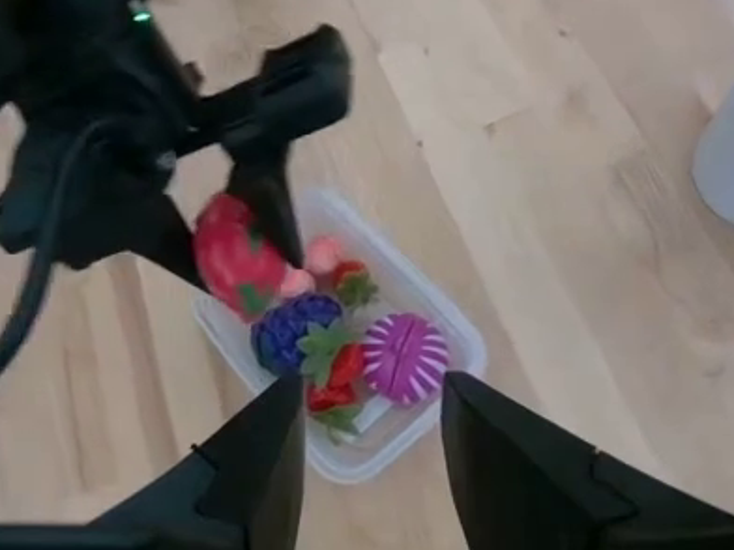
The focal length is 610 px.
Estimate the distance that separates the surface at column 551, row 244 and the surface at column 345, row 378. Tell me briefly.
That's roughly 16.9 cm.
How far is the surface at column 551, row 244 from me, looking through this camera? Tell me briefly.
It's about 41.7 cm away.
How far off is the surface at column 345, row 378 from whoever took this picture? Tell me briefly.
Its depth is about 35.8 cm.
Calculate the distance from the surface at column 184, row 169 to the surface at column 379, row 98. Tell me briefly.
Roughly 16.6 cm in a straight line.
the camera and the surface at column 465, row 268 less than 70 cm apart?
Yes
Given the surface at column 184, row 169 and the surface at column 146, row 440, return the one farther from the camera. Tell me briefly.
The surface at column 184, row 169 is further away.
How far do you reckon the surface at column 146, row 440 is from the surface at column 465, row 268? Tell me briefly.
Roughly 25.0 cm.
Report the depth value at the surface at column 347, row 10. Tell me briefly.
Somewhere near 51.7 cm.
